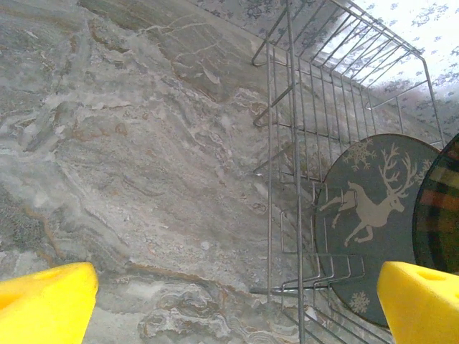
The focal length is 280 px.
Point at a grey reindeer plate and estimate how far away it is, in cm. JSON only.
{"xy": [380, 173], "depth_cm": 33.3}
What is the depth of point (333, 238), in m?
0.394
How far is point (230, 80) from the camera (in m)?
0.423
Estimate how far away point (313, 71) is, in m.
0.526
